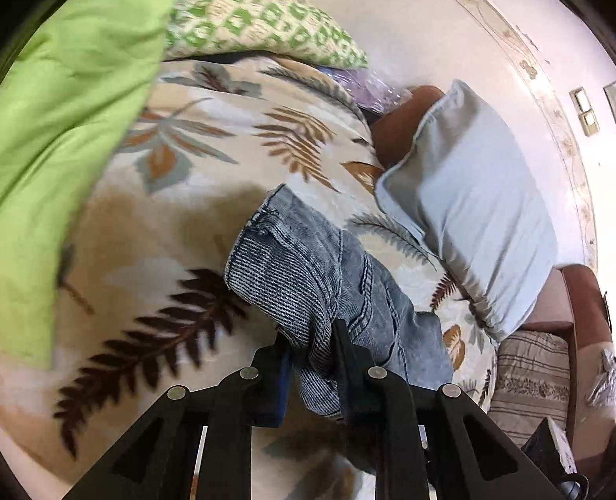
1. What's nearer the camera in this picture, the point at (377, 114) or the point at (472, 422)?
point at (472, 422)
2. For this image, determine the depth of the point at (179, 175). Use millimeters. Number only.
211
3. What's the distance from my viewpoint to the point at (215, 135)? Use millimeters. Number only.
249
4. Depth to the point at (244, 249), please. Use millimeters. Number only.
105
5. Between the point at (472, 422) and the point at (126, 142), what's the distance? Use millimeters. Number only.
296
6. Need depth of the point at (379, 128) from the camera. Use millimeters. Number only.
495
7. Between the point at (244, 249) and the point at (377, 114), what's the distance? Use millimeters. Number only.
506
